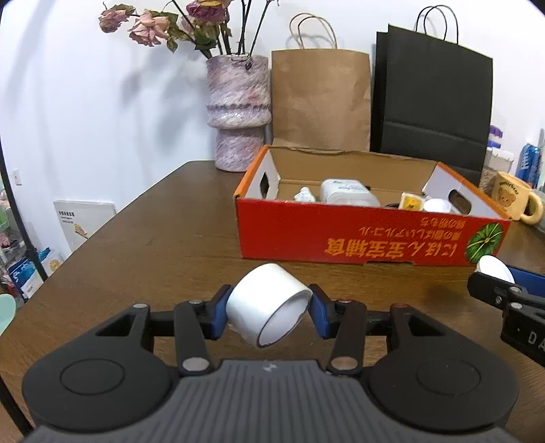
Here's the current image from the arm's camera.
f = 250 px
How much distance separates the camera from the spot at (251, 356) in meters? Answer in JSON.
=> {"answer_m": 0.167}
Tell me how far into the scene the spot at (193, 254) sits, measured from the camera. In meters, please. Answer in JSON.
=> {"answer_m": 0.275}
Which has the lower depth value, the spot at (154, 88) or the spot at (473, 191)? Answer in JSON.
=> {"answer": "spot at (473, 191)"}
